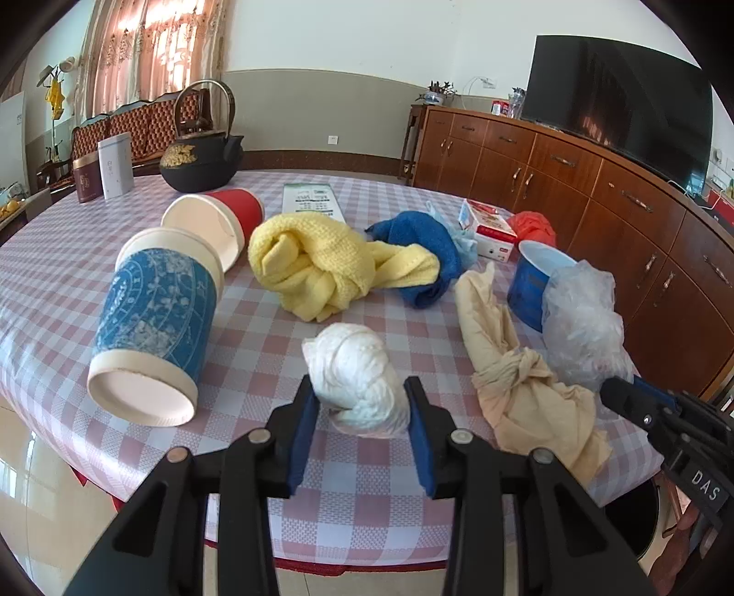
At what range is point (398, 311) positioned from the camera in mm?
198

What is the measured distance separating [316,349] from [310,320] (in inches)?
3.04

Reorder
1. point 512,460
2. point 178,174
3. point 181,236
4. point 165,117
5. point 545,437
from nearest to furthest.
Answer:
point 512,460, point 545,437, point 181,236, point 178,174, point 165,117

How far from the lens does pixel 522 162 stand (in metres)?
1.001

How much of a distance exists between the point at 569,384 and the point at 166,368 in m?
0.200

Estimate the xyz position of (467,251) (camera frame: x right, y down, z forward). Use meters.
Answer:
(0.097, -0.054, 0.233)

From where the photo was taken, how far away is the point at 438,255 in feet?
0.653

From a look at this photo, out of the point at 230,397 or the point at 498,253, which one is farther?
the point at 498,253

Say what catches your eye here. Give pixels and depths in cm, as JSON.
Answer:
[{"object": "white wad", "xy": [352, 374], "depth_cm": 9.4}]

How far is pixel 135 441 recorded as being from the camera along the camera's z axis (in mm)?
94

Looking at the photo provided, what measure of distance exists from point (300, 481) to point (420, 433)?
0.134ft

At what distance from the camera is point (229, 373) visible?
0.138m

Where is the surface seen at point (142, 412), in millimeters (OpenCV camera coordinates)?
(-104, 48, 99)

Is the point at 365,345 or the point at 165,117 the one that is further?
the point at 165,117

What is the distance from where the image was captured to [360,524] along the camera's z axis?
0.091m

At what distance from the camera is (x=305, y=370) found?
0.148 m

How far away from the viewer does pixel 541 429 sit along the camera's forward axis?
0.330 ft

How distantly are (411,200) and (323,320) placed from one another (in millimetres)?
318
